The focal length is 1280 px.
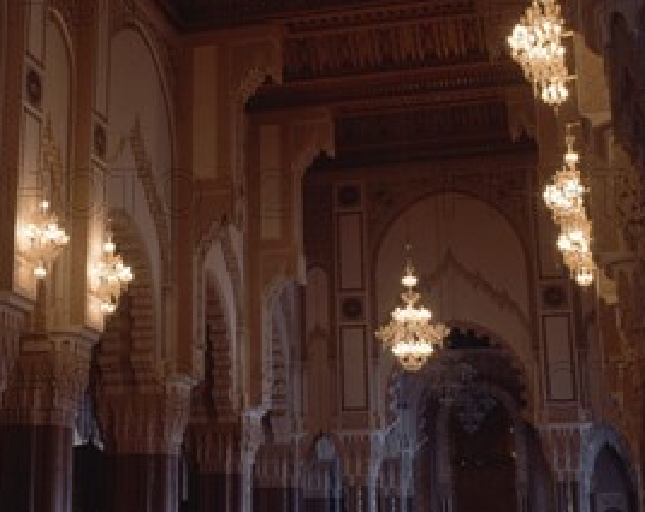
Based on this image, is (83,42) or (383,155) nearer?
(83,42)

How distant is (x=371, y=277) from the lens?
794 inches

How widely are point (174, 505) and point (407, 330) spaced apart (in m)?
3.88

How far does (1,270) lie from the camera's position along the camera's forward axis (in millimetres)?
10346

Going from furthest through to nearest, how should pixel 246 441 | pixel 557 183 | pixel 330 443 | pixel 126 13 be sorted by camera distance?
pixel 330 443
pixel 246 441
pixel 126 13
pixel 557 183

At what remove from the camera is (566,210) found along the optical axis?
37.7 ft

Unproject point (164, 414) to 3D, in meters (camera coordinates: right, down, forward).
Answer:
(-1.78, 1.79, 14.46)

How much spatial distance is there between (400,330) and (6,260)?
743 centimetres

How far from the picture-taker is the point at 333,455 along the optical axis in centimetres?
2154

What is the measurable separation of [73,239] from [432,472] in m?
15.3

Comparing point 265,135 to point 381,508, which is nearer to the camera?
point 265,135

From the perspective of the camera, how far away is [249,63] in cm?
1536

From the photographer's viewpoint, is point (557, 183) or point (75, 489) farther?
point (75, 489)

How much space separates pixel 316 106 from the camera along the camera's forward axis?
18096 millimetres

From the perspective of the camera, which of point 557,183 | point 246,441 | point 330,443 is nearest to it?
point 557,183

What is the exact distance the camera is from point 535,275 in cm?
1970

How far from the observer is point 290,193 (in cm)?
1782

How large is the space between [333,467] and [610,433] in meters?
4.95

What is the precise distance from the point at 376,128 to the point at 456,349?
4.88m

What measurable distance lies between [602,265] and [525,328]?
9.31 meters

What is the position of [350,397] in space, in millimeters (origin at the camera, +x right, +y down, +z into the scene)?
(407, 2168, 19980)

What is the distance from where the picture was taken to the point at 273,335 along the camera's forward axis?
19.1m

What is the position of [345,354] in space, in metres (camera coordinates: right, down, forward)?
(0.34, 1.52, 20.10)
